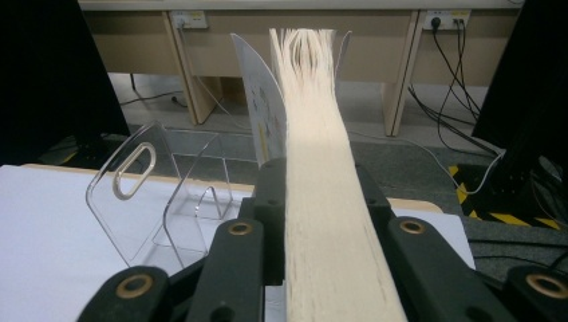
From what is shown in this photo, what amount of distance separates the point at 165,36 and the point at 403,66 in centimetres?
122.0

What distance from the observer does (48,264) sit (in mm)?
380

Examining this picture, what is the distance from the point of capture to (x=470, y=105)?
4.918 feet

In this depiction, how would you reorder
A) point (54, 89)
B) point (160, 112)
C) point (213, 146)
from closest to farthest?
point (213, 146) < point (54, 89) < point (160, 112)

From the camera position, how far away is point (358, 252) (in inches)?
2.60

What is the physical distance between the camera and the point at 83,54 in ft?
4.216

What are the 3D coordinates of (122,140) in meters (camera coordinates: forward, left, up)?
(1.686, 0.938, 0.124)

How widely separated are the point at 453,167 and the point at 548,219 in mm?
412

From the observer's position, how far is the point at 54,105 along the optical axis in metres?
1.468

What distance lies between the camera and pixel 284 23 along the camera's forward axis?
1.363 m

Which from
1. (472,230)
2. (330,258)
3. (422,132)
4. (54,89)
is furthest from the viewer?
(422,132)

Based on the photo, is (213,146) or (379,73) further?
(379,73)

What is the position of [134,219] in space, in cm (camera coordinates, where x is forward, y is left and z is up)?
(34.7, 17.9, -6.9)

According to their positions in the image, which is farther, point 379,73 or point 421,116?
point 421,116

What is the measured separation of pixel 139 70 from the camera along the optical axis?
1693 millimetres

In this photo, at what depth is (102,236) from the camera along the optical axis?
0.413m

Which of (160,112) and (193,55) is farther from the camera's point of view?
(160,112)

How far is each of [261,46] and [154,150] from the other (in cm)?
122.1

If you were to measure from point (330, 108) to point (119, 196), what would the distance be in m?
0.285

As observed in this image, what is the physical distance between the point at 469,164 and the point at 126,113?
214.6 centimetres

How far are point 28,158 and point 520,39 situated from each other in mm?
2157

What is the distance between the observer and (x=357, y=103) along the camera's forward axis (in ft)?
6.474

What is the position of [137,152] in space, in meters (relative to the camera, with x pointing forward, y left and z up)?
(0.336, 0.170, 0.011)
